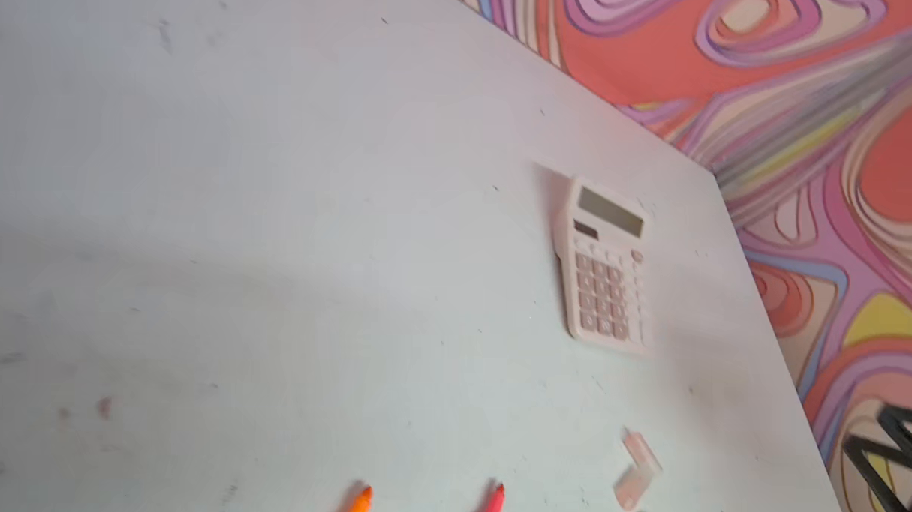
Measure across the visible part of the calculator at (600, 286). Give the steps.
Real size ≈ 14.2 cm
Endpoints: (600, 187), (600, 344)
Size in pixels = 344 - 187 = 157 px
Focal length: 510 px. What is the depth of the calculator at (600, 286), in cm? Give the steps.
Distance = focal length × real size / size in pixels = 510 × 14.2 / 157 = 46.1 cm
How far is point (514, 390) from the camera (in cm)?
35.9
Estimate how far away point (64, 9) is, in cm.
25.3
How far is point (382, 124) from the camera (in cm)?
37.6
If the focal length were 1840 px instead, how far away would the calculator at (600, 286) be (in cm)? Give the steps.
Distance = focal length × real size / size in pixels = 1840 × 14.2 / 157 = 166.4 cm
